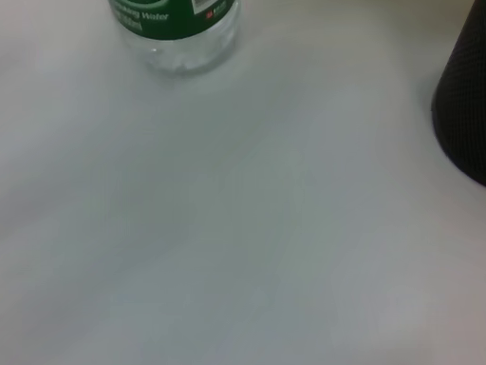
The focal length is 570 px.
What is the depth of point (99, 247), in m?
0.246
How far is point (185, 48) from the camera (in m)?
0.262
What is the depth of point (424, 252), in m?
0.231
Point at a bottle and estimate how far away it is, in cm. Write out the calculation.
Position in the image: (179, 29)
Edges: (122, 31), (236, 31)
Span in the image = 236 - 122 = 114 px
Actual span: about 5.3 cm
Depth = focal length * actual span / span in the image = 570 * 5.3 / 114 = 26.5 cm
